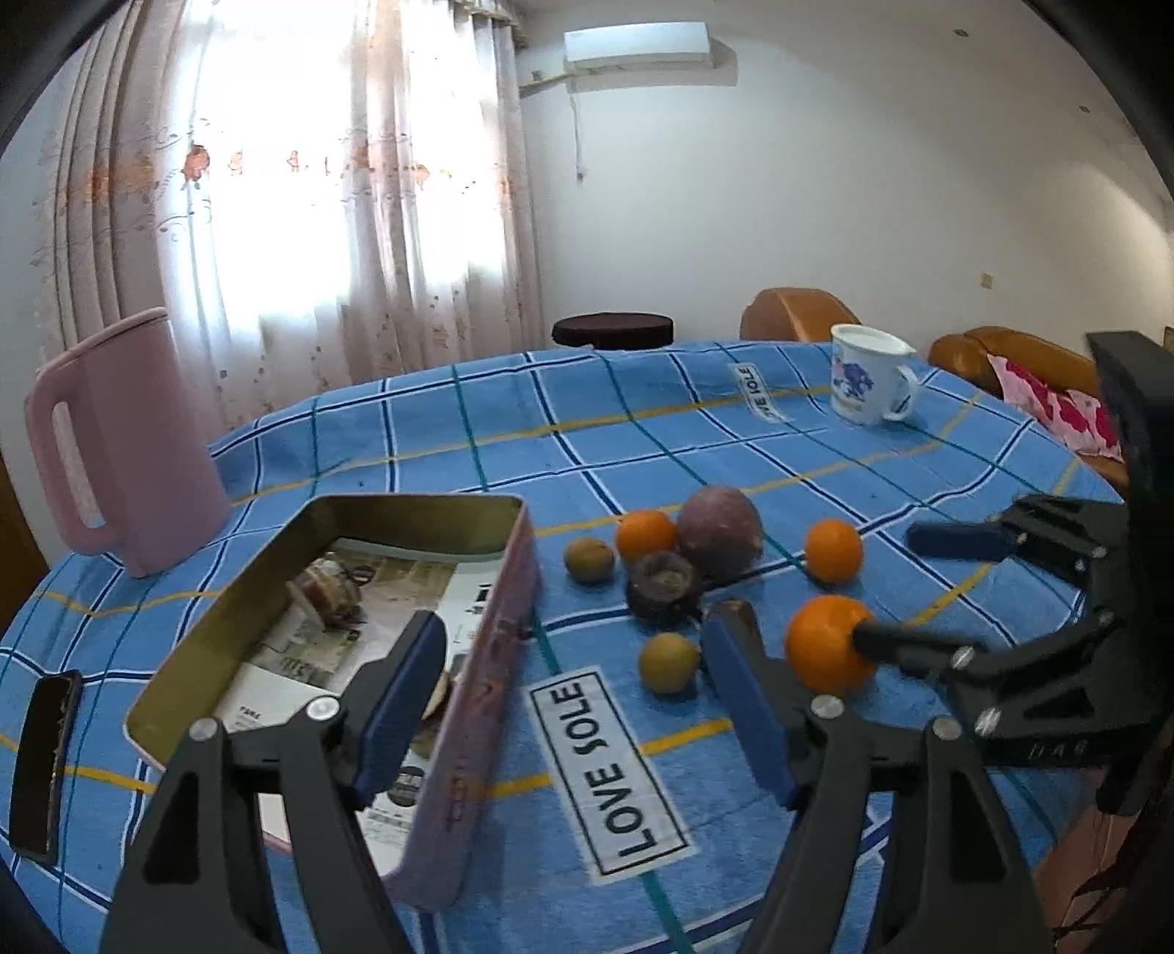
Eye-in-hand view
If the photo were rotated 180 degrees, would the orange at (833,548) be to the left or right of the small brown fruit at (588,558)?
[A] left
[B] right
[A] left
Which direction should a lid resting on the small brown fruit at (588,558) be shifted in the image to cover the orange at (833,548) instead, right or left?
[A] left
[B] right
[B] right
